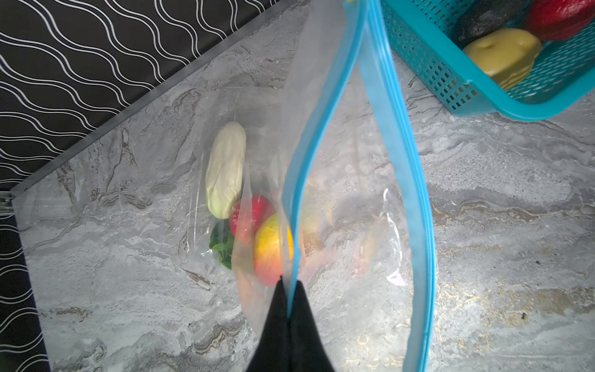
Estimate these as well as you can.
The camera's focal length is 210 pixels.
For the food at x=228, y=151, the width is 0.050 metres.
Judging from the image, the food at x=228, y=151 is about 0.132 metres long.
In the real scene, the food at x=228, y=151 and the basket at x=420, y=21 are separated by 0.257 metres, point to point.
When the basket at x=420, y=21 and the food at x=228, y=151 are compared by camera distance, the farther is the food.
